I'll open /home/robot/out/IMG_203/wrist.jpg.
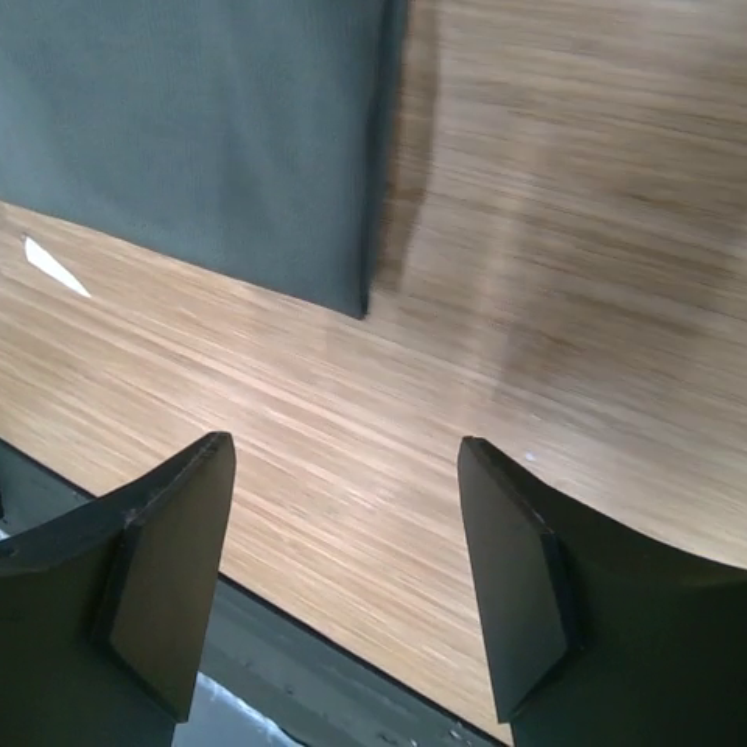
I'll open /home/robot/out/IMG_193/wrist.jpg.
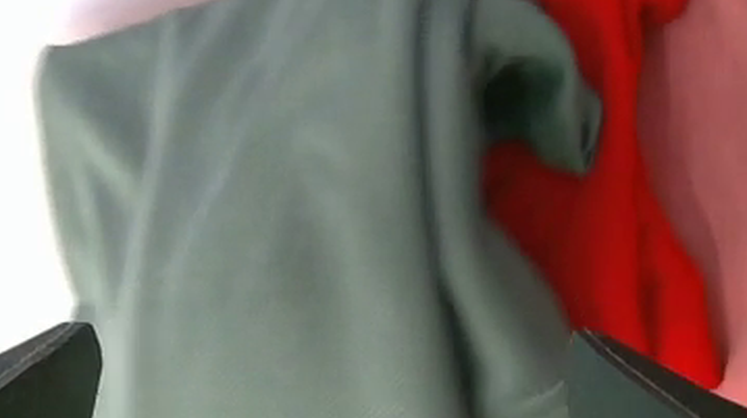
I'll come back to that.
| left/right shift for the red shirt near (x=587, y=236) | Right by 62 millimeters |
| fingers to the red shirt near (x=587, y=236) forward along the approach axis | 46 millimeters |
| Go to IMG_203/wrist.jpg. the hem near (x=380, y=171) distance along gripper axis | 45 millimeters |
